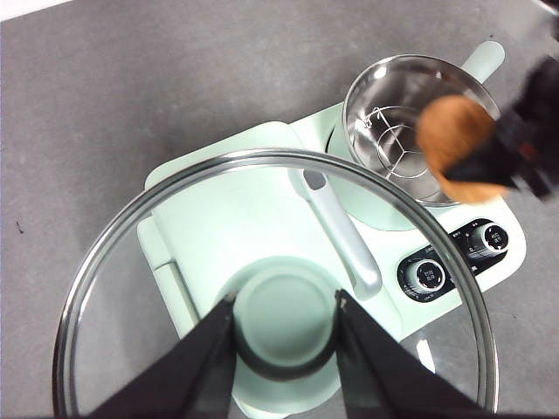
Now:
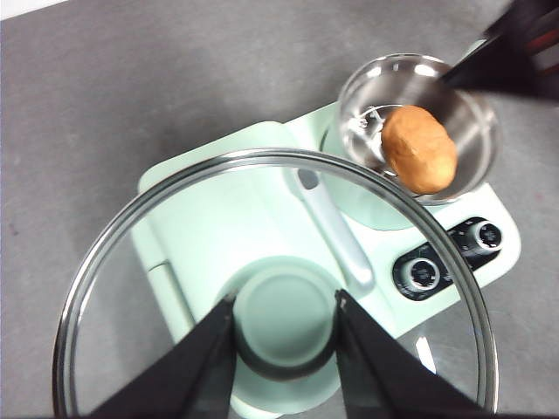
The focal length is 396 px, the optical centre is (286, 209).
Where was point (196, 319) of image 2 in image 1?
[200, 319]
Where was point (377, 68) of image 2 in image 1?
[383, 69]
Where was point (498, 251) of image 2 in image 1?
[504, 253]
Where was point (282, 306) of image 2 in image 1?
moved
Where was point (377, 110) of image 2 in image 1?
[383, 111]
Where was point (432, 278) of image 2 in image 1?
[439, 280]
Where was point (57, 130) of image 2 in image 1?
[63, 129]
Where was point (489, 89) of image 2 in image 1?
moved
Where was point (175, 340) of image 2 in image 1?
[180, 338]
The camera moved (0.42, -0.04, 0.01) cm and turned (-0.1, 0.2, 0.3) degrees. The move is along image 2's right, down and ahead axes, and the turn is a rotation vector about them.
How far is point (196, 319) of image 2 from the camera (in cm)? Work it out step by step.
Match in image 1: (200, 319)
Lens distortion: small
With the camera's turn undone = (200, 319) rotated by (0.1, -0.2, -0.3) degrees = (199, 319)
Disparity in x = 199 - 196 = 3 px, too small to triangulate
Depth by eye ≈ 35.5 cm
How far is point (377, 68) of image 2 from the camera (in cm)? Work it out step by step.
Match in image 1: (383, 69)
Lens distortion: small
With the camera's turn undone = (383, 69) rotated by (0.1, -0.2, -0.3) degrees = (381, 68)
Disparity in x = 381 - 377 = 4 px, too small to triangulate
Depth by eye ≈ 38.2 cm
